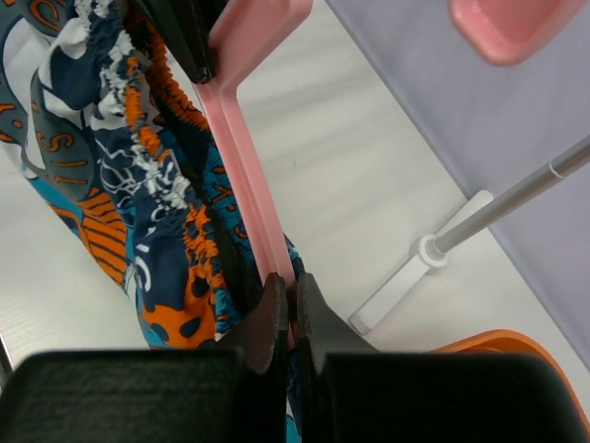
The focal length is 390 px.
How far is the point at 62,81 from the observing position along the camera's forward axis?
17.3 cm

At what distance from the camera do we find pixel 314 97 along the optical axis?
69.2 cm

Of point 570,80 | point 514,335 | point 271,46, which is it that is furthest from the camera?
point 570,80

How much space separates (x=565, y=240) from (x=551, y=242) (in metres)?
0.022

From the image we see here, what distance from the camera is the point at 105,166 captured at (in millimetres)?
186

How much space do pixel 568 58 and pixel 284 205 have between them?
435 millimetres

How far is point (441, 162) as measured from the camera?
2.375 feet

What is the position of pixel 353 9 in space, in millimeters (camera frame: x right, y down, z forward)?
(120, -432, 792)

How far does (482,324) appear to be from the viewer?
601 mm

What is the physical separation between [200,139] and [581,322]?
0.722 m

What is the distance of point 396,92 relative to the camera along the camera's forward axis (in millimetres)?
764

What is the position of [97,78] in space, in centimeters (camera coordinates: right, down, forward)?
(-8.6, -6.2, 16.9)

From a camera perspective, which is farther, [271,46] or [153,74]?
[153,74]

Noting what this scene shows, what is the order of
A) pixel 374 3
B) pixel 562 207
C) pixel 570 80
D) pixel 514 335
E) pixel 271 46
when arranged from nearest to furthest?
pixel 271 46, pixel 514 335, pixel 570 80, pixel 562 207, pixel 374 3

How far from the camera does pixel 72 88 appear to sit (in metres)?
0.175

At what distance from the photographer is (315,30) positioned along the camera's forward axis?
76.9 centimetres

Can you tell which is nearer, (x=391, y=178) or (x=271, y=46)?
(x=271, y=46)

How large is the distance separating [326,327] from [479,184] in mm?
699

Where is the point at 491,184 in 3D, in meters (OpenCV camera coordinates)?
(0.347, -0.065, 0.679)

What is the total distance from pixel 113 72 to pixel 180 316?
0.109m

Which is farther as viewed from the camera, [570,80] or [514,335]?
[570,80]

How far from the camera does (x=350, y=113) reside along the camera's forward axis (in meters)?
0.703

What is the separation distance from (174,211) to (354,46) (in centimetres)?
73.1
